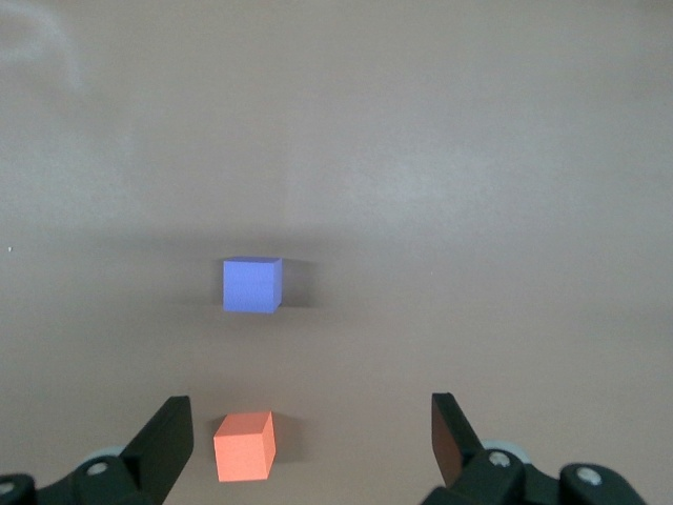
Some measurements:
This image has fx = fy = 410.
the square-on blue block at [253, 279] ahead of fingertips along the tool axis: 0.317 m
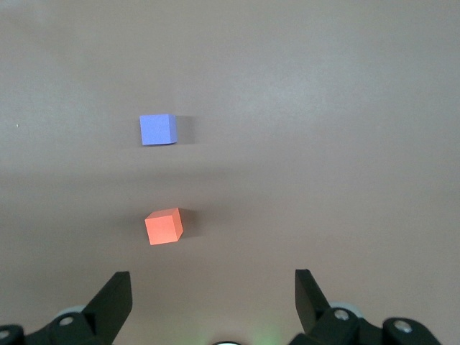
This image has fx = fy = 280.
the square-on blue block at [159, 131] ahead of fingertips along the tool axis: 0.417 m
